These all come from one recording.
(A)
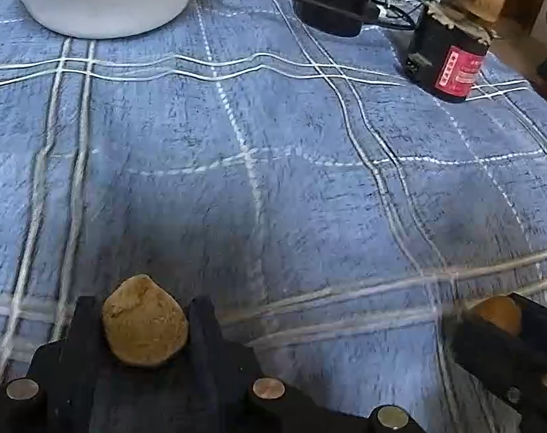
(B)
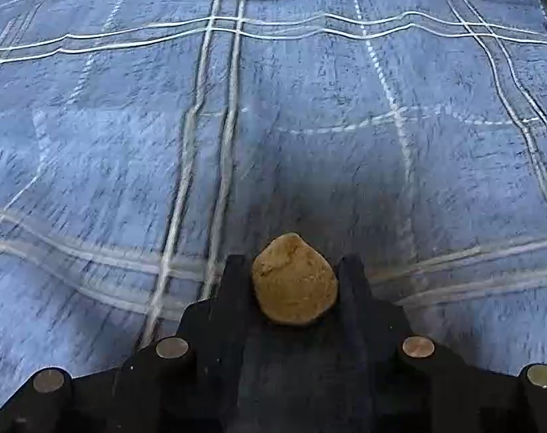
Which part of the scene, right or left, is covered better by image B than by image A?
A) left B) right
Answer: A
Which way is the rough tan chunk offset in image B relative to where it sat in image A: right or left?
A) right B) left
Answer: A
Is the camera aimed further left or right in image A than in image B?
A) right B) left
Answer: A
